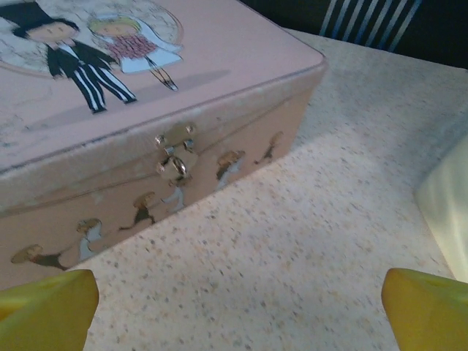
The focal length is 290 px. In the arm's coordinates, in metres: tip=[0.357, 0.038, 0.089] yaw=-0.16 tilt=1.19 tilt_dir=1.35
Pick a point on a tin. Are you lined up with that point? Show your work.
Tin: pixel (110, 117)
Where the gripper would land, going straight down: (214, 340)
Offset right in the picture ≈ -0.058 m
Offset up in the picture ≈ 0.067 m
Picture right, in the arm's axes = (cos(yaw), sin(yaw)) = (cos(-0.16), sin(-0.16)) = (0.987, -0.159)
Picture up, in the arm's axes = (-sin(yaw), cos(yaw)) = (0.159, 0.987)
Move = offset right · picture right + offset up · picture up = -0.058 · (0.987, -0.159) + 0.067 · (0.159, 0.987) = (-0.047, 0.075) m
Goal = tip + move = (0.357, 0.038) + (-0.047, 0.075) = (0.310, 0.113) m
Length of the move = √((-0.047)² + 0.075²) = 0.089 m
Lined up (within 0.02 m)? 0.089 ≥ 0.02, so no
